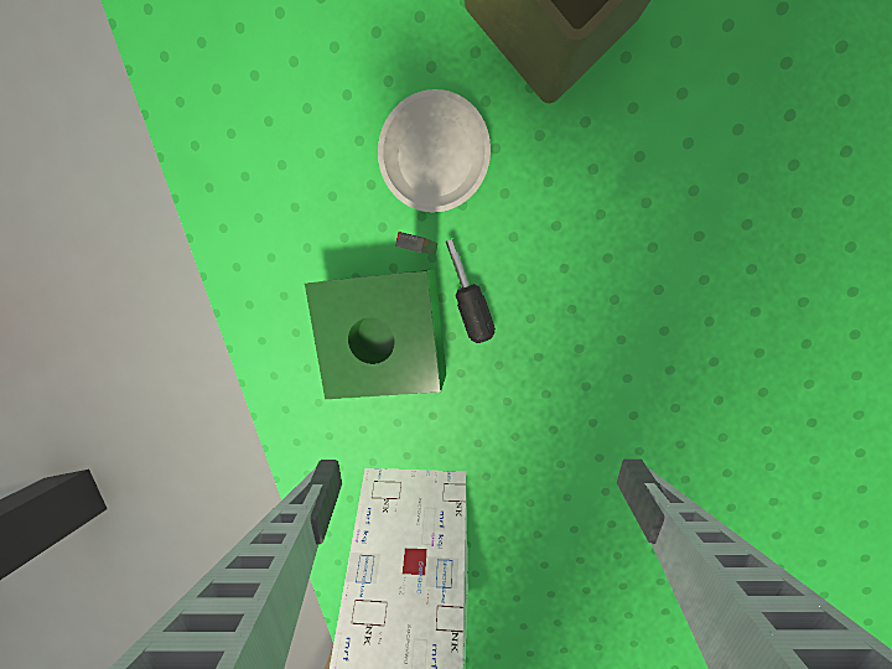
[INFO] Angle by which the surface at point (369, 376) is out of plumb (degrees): 90 degrees
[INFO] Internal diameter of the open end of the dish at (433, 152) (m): 0.068 m
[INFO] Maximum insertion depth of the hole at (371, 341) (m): 0.021 m
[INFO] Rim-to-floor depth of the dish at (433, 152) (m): 0.010 m
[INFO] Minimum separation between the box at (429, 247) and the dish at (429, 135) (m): 0.018 m
